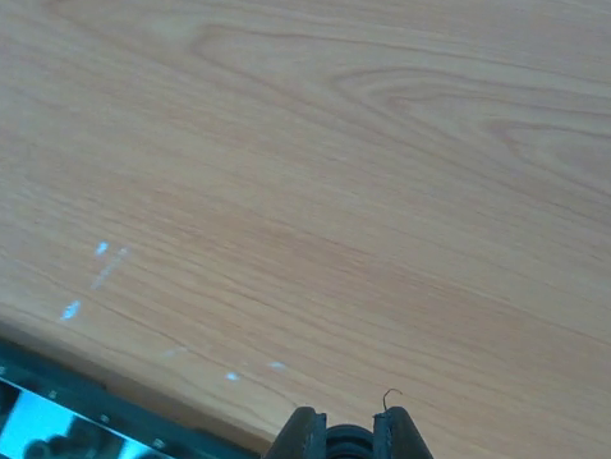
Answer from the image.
Pixel (116, 74) is at a depth of 0.325 m.
The direct distance between pixel (481, 58) and pixel (116, 74) works out to 0.222 m.
Pixel (79, 161) has a depth from the camera of 0.312 m.
The camera's distance to pixel (147, 170) is greater than its distance to pixel (528, 308) by 0.054 m.
